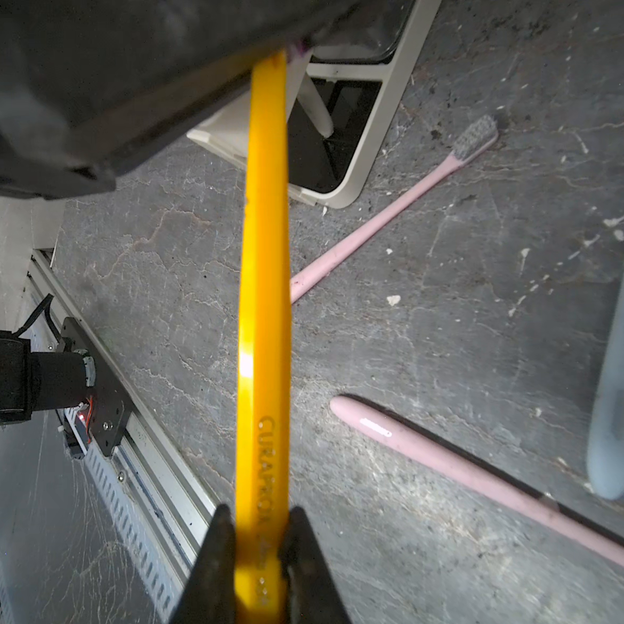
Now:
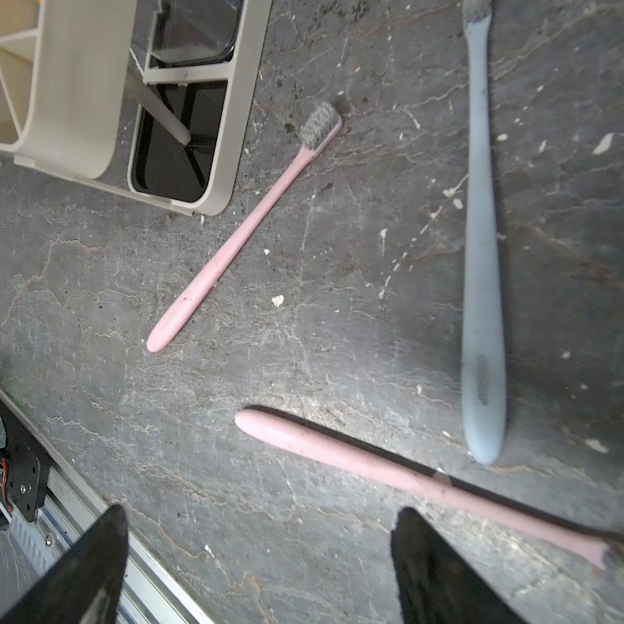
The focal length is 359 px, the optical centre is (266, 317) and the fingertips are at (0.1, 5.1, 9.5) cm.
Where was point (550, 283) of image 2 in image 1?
out of view
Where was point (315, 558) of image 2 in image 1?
[390, 550]
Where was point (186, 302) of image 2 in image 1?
[296, 286]
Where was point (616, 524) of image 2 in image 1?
out of view
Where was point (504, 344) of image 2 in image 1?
out of view
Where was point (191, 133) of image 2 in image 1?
[334, 127]
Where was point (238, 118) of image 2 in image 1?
[384, 119]
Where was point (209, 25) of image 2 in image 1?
[375, 27]
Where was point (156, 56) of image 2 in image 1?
[312, 52]
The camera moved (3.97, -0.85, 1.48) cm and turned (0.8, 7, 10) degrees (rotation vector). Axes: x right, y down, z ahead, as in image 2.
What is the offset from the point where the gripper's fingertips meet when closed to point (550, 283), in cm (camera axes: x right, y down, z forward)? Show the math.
Same point in image 1: out of view, so can't triangulate
Depth by eye ≈ 13.7 cm
Right of the camera = (x − centre x) × depth / focal length = (550 − 266) × 13.7 / 359 = 10.8 cm
Down from the camera = (y − centre y) × depth / focal length = (283 − 317) × 13.7 / 359 = -1.3 cm
Offset = (right, down, depth) − fingertips = (10.8, -1.3, 13.7) − (0.1, 5.1, 9.5) = (10.7, -6.4, 4.2) cm
Would the fingertips close on that exact spot? no
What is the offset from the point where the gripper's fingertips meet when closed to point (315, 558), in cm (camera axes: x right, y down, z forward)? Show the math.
Same point in image 1: (390, 550)
Lens distortion: small
With the camera's turn undone = (390, 550) rotated by (-0.8, -7, -10) degrees = (381, 527)
Shift in x = 381 − 315 = 66 px
Pixels from centre = 381 − 266 = 115 px
Depth = (focal length × move right − pixels from centre × move ahead) / shift = (359 × 3.97 − 115 × 1.48) / 66 = (1425.23 − 170.2) / 66 = 1255.03 / 66 = 19.0 cm
Right of the camera ≈ 2.6 cm
Down from the camera ≈ 11.9 cm
Offset = (right, down, depth) − fingertips = (2.6, 11.9, 19.0) − (0.1, 5.1, 9.5) = (2.5, 6.8, 9.5) cm
Would the fingertips close on that exact spot? no
